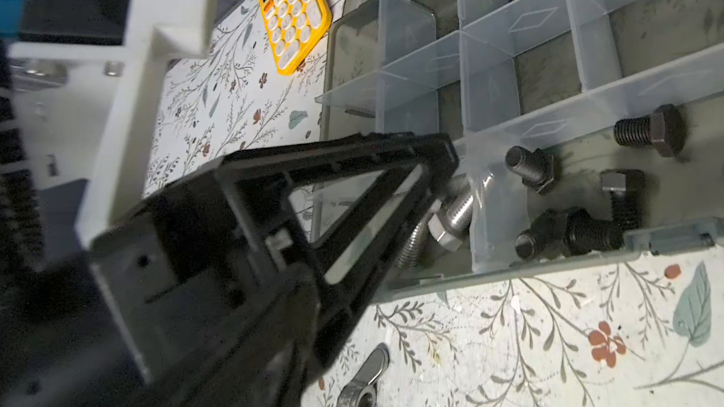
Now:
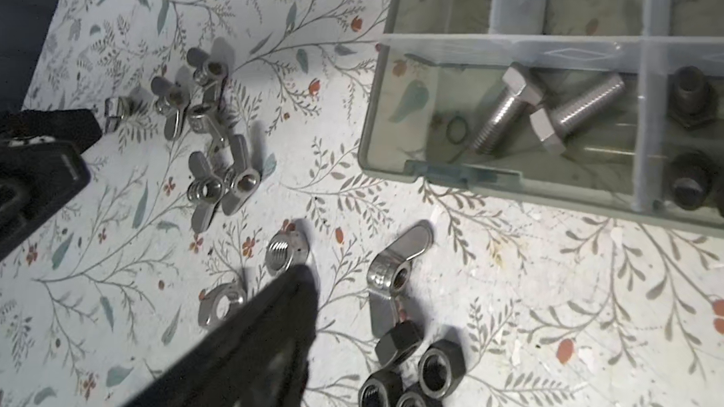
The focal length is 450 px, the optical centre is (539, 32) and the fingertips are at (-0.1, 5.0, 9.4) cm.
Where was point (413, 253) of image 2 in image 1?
[373, 375]
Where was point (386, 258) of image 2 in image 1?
[351, 387]
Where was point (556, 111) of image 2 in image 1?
[447, 213]
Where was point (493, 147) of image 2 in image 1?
[417, 259]
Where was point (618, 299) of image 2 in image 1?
[524, 360]
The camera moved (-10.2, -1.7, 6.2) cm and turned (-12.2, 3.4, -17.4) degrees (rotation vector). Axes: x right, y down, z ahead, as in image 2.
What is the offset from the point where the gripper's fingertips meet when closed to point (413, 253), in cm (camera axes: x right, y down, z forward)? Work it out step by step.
Same point in image 1: (373, 375)
Lens distortion: small
Corrected for the turn = (373, 375) rotated by (12.2, -3.4, 17.4) degrees = (289, 191)
Shift in x = 289 − 413 = -124 px
Pixels from centre = 289 − 539 = -250 px
Depth = (focal length × move right − pixels from centre × move ahead) ÷ shift = (450 × (-10.2) − (-250) × 6.2) ÷ (-124) = (-4590 − (-1550)) ÷ (-124) = -3040 ÷ (-124) = 24.5 cm
Right of the camera ≈ -6.8 cm
Down from the camera ≈ 11.2 cm
From the fingertips = (right, down, depth) − fingertips = (-6.8, 11.2, 24.5) − (-0.1, 5.0, 9.4) = (-6.7, 6.2, 15.1) cm
Between the fingers? no
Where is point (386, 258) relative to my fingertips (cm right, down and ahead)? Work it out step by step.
Same point in image 1: (351, 387)
Lens distortion: small
Corrected for the turn = (351, 387) rotated by (12.2, -3.4, 17.4) degrees = (267, 195)
Shift in x = 267 − 386 = -119 px
Pixels from centre = 267 − 539 = -272 px
Depth = (focal length × move right − pixels from centre × move ahead) ÷ shift = (450 × (-10.2) − (-272) × 6.2) ÷ (-119) = (-4590 − (-1686.4)) ÷ (-119) = -2903.6 ÷ (-119) = 24.4 cm
Right of the camera ≈ -8.2 cm
Down from the camera ≈ 11.4 cm
From the fingertips = (right, down, depth) − fingertips = (-8.2, 11.4, 24.4) − (-0.1, 5.0, 9.4) = (-8.1, 6.4, 15.0) cm
Between the fingers? no
